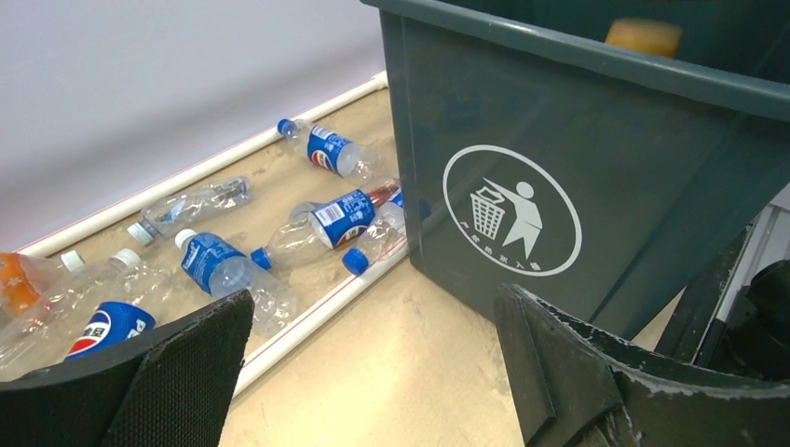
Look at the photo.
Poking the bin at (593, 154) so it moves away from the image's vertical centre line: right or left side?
left
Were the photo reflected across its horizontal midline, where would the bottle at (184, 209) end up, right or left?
left
